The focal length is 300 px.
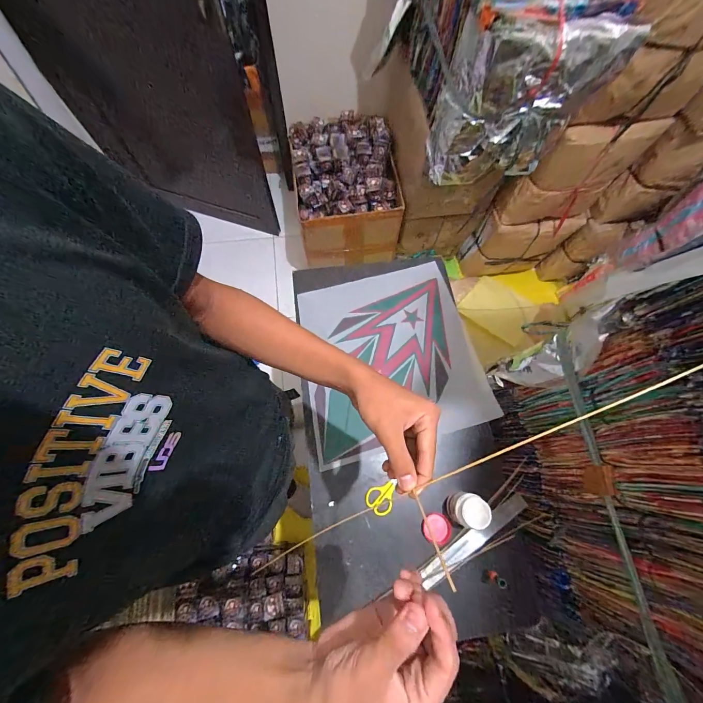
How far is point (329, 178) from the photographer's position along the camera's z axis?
1.289 meters

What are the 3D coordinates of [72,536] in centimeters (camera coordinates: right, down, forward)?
(-16.4, 10.9, 17.8)

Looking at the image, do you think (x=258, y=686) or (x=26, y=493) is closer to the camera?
(x=26, y=493)

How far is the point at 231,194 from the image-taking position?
1599mm

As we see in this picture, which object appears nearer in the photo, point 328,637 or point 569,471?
point 328,637

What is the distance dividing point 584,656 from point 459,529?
29.3cm

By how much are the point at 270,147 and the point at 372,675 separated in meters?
2.064

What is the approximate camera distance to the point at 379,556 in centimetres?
57.4

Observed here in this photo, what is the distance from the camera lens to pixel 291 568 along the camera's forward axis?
1062 millimetres

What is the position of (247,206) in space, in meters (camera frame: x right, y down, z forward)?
(-0.564, -0.785, 1.642)

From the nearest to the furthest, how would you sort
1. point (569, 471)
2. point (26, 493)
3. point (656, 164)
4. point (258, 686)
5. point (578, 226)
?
point (26, 493) < point (258, 686) < point (569, 471) < point (656, 164) < point (578, 226)

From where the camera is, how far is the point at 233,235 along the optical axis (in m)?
1.756

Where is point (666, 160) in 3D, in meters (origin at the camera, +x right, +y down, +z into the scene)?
(1.110, -0.674, 1.070)

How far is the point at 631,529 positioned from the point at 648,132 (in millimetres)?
1253

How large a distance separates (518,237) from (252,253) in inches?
55.63

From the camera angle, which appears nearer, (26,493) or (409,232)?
(26,493)

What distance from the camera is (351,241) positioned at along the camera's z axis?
4.365 feet

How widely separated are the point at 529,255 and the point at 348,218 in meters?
0.945

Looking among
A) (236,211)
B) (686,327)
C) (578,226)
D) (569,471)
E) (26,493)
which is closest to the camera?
(26,493)

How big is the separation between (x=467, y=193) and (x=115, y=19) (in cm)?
125.4

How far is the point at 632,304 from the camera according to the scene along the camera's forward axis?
16.04 inches

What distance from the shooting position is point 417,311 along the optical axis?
75.4 centimetres

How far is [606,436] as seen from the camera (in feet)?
1.649
